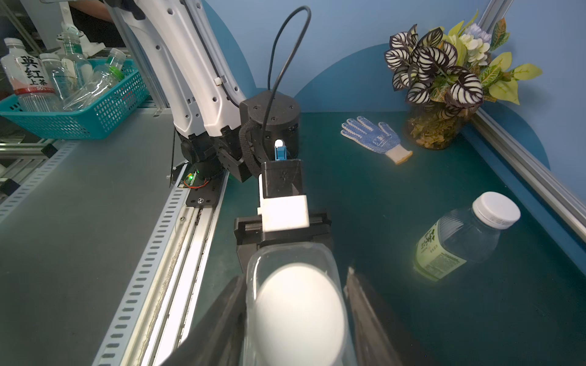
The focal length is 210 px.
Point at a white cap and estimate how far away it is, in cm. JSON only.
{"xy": [496, 209], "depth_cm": 24.8}
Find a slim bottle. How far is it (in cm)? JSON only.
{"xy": [459, 241], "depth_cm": 28.4}
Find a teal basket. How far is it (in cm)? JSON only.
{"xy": [79, 117], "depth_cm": 57.0}
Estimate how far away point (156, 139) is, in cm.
64.6
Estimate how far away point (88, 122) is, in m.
0.589
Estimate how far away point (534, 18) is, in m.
0.484
